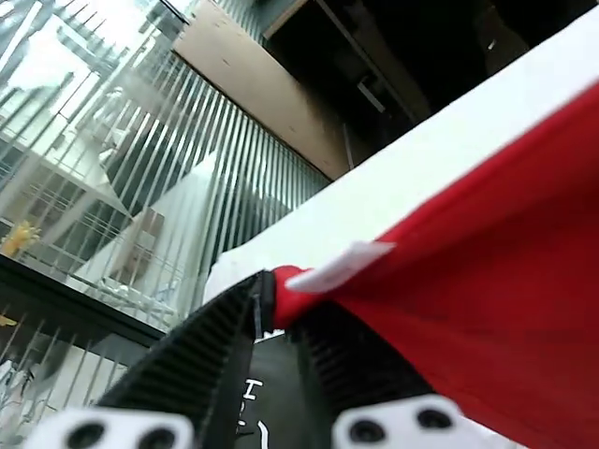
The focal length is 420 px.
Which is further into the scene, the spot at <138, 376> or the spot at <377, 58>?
spot at <377, 58>
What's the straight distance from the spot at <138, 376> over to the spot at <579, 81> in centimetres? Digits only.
52.6
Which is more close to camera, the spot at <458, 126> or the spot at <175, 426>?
spot at <175, 426>
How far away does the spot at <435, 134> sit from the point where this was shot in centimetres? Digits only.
56.9
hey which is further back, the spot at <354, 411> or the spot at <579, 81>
spot at <579, 81>
